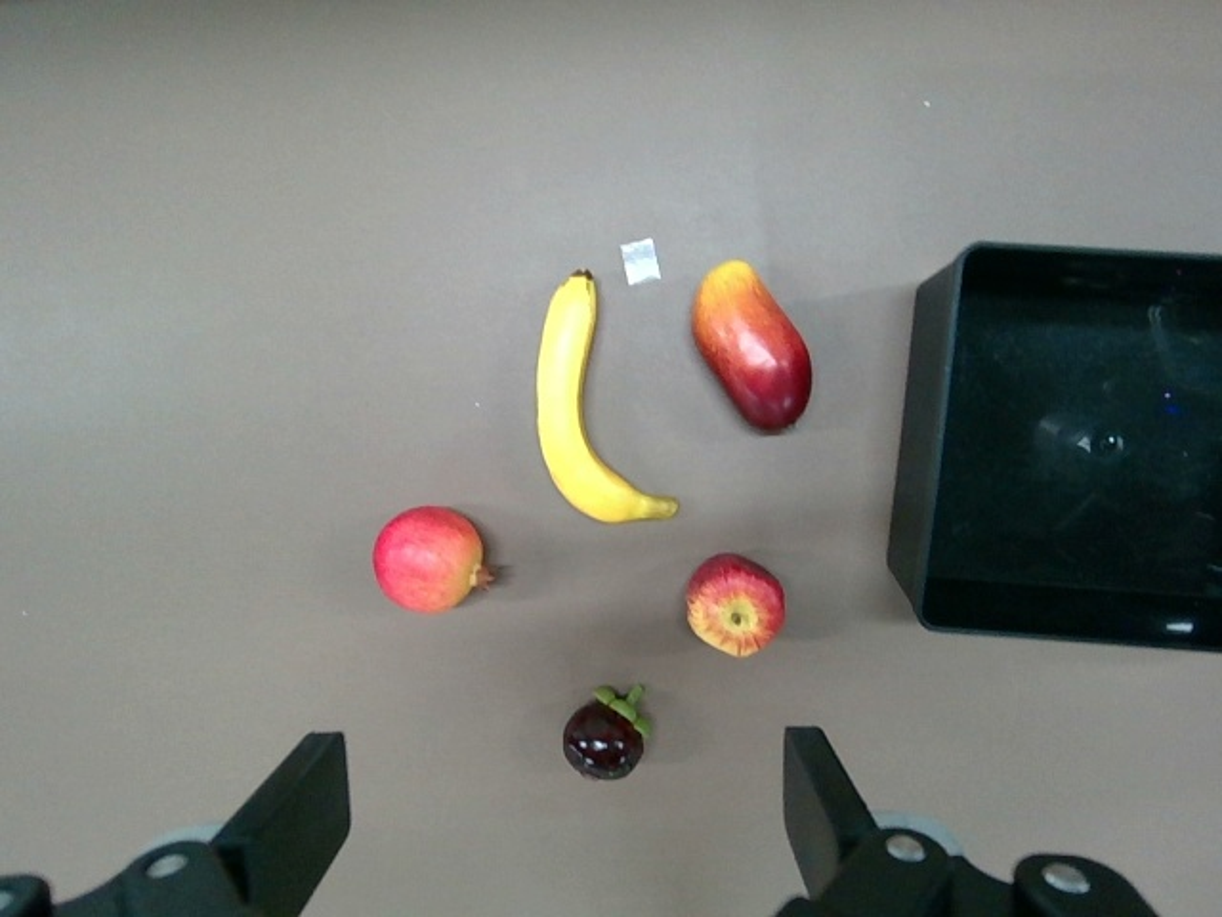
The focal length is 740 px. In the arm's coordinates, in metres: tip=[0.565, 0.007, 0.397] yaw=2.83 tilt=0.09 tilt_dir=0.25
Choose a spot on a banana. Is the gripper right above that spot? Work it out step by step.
Banana: pixel (568, 411)
Going straight down, the gripper lands at: (644, 475)
Error right in the picture ~ -0.053 m
Error up in the picture ~ 0.051 m
Picture right, in the arm's axes = (cos(yaw), sin(yaw)) = (cos(2.83), sin(2.83)) = (-0.952, 0.307)
Picture up, in the arm's axes = (-sin(yaw), cos(yaw)) = (-0.307, -0.952)
Move = error right * picture right + error up * picture up = -0.053 * (-0.952, 0.307) + 0.051 * (-0.307, -0.952) = (0.035, -0.065) m
New position = tip + move = (0.565, 0.007) + (0.035, -0.065) = (0.600, -0.058) m
Length of the move = sqrt(0.035**2 + (-0.065)**2) = 0.074 m
Lined up (within 0.02 m)? 0.074 >= 0.02, so no
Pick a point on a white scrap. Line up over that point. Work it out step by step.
White scrap: pixel (638, 262)
Going straight down, the gripper lands at: (644, 475)
Error right in the picture ~ -0.002 m
Error up in the picture ~ 0.159 m
Picture right, in the arm's axes = (cos(yaw), sin(yaw)) = (cos(2.83), sin(2.83)) = (-0.952, 0.307)
Picture up, in the arm's axes = (-sin(yaw), cos(yaw)) = (-0.307, -0.952)
Move = error right * picture right + error up * picture up = -0.002 * (-0.952, 0.307) + 0.159 * (-0.307, -0.952) = (-0.047, -0.152) m
New position = tip + move = (0.565, 0.007) + (-0.047, -0.152) = (0.518, -0.145) m
Length of the move = sqrt((-0.047)**2 + (-0.152)**2) = 0.159 m
Lined up already (within 0.02 m)? 0.159 >= 0.02, so no
